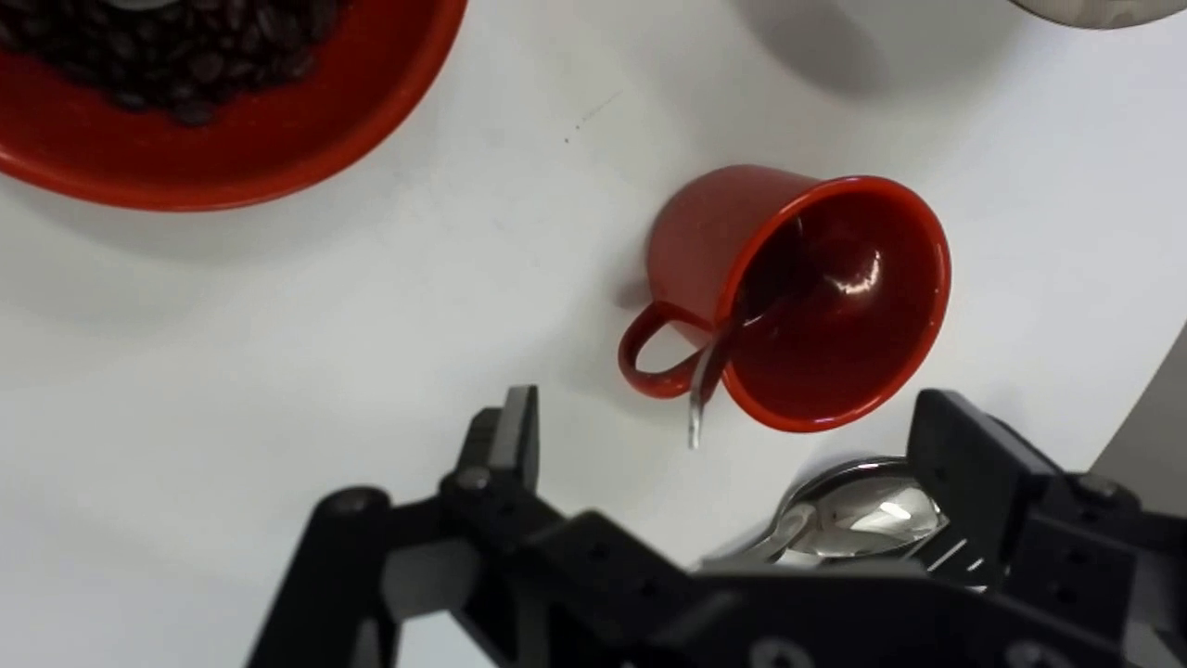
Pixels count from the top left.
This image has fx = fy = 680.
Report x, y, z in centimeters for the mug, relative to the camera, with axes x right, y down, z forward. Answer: (8.6, -3.1, 28.4)
